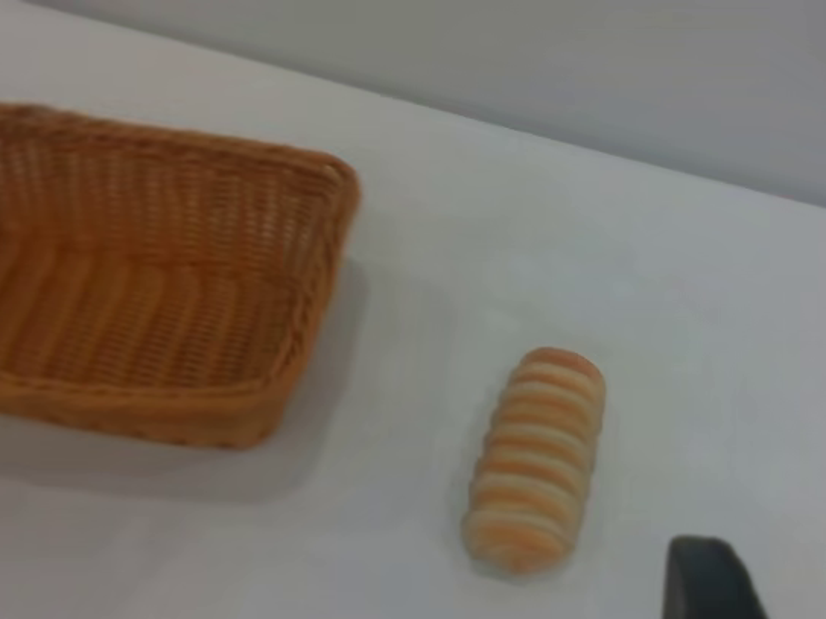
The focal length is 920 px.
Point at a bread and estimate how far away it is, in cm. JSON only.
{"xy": [539, 457], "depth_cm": 50.6}
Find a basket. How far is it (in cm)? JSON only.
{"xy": [145, 274], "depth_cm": 60.7}
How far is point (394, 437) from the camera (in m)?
0.555
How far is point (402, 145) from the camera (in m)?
0.735
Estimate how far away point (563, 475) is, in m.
0.503
